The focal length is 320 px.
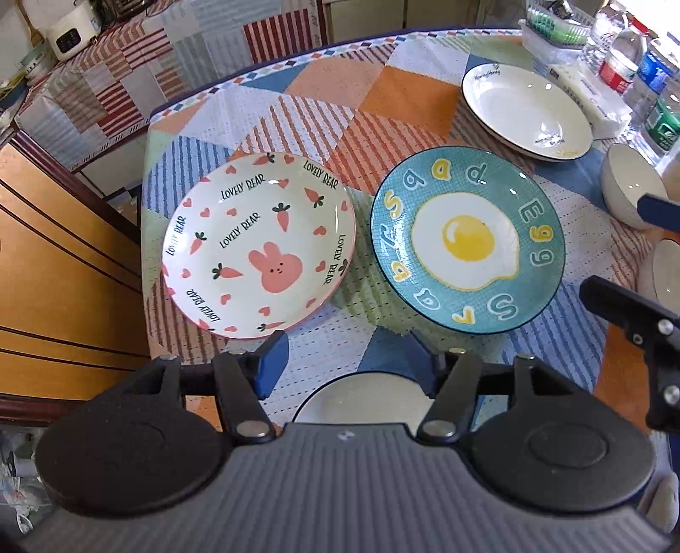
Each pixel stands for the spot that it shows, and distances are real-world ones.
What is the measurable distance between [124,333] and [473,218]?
22.44 inches

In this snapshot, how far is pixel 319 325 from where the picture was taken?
0.290m

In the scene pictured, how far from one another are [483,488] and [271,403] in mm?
255

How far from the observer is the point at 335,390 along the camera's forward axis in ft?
0.708

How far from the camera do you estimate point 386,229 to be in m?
0.300

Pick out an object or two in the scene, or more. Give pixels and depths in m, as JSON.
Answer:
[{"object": "white dark-rimmed plate", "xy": [527, 111], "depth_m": 0.373}, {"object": "pink bunny plate", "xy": [259, 247], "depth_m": 0.317}, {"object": "white bowl", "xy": [357, 400], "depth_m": 0.223}, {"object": "teal fried-egg plate", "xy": [467, 243], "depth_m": 0.301}]

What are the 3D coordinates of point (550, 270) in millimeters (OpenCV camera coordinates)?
(200, 7, 264)

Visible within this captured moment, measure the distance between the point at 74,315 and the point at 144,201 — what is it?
0.217m

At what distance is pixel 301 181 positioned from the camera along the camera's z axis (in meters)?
0.334

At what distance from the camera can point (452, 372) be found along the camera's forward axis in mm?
87

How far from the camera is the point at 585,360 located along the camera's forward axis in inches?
9.66

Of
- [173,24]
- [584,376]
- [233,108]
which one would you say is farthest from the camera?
[173,24]

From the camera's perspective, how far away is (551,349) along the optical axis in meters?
0.257

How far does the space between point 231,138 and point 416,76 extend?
291 mm

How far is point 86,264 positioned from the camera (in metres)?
0.405

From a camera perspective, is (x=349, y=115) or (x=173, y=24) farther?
(x=173, y=24)

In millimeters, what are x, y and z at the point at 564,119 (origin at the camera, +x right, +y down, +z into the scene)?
(328, -214, 355)

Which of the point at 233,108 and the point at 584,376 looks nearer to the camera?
the point at 584,376
